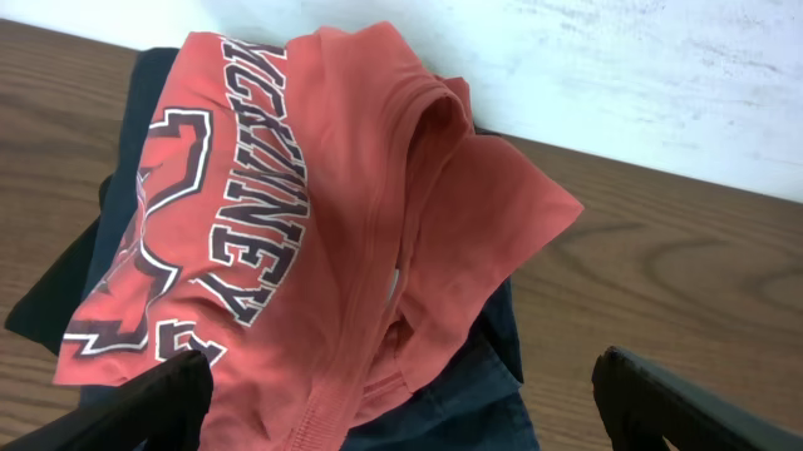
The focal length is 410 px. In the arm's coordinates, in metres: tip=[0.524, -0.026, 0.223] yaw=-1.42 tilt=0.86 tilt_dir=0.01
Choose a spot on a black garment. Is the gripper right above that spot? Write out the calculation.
Black garment: pixel (464, 414)
Spot straight below the gripper: (363, 382)
Offset right in the image ≈ 0.054 m
Offset up in the image ≈ -0.014 m
Image right, in the arm's axes = (cos(yaw), sin(yaw)) = (cos(-1.42), sin(-1.42)) = (0.150, -0.989)
Image up, in the arm's axes = (-sin(yaw), cos(yaw)) = (0.989, 0.150)
Move = offset right × image right + offset up × image up = 0.054 × (0.150, -0.989) + (-0.014) × (0.989, 0.150) = (-0.006, -0.056) m
New position = tip + move = (0.524, -0.026) + (-0.006, -0.056) = (0.518, -0.082) m
Distance to move = √((-0.006)² + (-0.056)²) = 0.056 m
Lined up (within 0.02 m)? 0.056 ≥ 0.02, so no
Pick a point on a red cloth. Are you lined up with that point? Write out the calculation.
Red cloth: pixel (324, 186)
Spot straight below the gripper: (363, 382)
Offset right in the image ≈ -0.027 m
Offset up in the image ≈ 0.102 m
Image right, in the arm's axes = (cos(yaw), sin(yaw)) = (cos(-1.42), sin(-1.42)) = (0.150, -0.989)
Image up, in the arm's axes = (-sin(yaw), cos(yaw)) = (0.989, 0.150)
Move = offset right × image right + offset up × image up = -0.027 × (0.150, -0.989) + 0.102 × (0.989, 0.150) = (0.097, 0.042) m
New position = tip + move = (0.524, -0.026) + (0.097, 0.042) = (0.621, 0.016) m
Distance to move = √(0.097² + 0.042²) = 0.106 m
Lined up (within 0.02 m)? 0.106 ≥ 0.02, so no
